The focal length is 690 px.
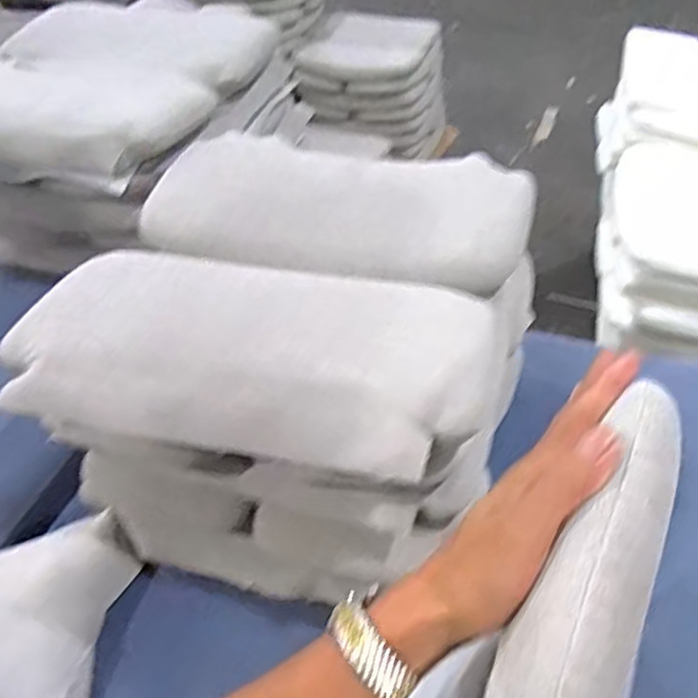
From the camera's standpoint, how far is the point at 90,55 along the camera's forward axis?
3.602ft

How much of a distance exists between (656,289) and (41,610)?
47.12 inches

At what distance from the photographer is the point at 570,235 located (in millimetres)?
2549

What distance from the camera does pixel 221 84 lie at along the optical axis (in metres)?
0.992

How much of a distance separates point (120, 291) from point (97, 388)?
11.4 cm

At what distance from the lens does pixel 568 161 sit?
2682mm

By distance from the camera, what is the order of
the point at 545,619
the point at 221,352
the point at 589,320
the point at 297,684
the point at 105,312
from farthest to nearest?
the point at 589,320
the point at 105,312
the point at 221,352
the point at 297,684
the point at 545,619

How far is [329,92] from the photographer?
7.427 ft

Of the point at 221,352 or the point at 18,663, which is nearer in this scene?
the point at 221,352

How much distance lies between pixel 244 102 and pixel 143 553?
66.5cm

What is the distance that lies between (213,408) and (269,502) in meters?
0.148

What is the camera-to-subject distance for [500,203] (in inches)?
28.94

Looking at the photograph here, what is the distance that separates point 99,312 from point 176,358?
112 mm

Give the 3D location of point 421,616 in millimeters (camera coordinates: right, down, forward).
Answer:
(33, 123, 318)

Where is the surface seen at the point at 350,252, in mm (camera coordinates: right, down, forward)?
(2, -102, 728)

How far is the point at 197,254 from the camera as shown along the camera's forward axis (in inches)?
29.80

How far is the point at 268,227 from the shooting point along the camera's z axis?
75.8 centimetres

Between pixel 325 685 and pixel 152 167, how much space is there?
0.758 meters

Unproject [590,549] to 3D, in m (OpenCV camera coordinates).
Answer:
(0.100, 0.084, 0.285)

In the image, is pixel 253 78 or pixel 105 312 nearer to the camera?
pixel 105 312

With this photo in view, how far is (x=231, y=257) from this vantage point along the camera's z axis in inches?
29.18

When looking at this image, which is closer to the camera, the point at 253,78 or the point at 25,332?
the point at 25,332

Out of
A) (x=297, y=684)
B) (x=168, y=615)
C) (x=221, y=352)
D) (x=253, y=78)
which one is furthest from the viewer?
(x=253, y=78)
